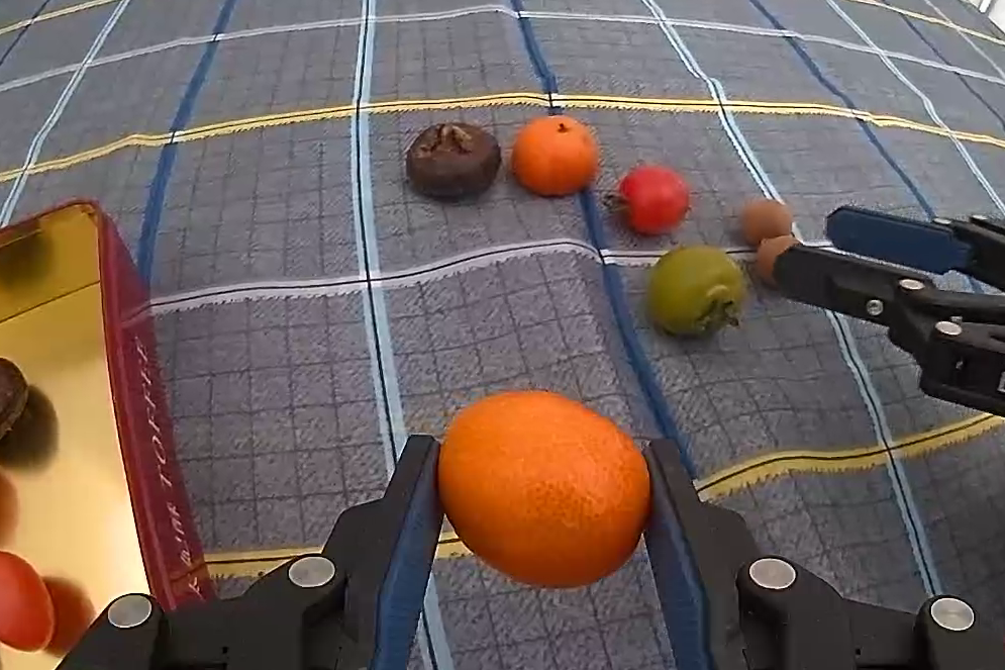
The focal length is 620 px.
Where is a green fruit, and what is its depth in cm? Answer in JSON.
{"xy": [696, 285], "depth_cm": 22.6}
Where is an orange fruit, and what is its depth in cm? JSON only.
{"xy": [544, 485], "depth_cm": 9.6}
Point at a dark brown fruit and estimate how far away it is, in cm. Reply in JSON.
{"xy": [455, 162], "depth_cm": 26.4}
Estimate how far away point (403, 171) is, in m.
0.287
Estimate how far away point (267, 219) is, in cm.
25.9
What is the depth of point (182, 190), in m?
0.264
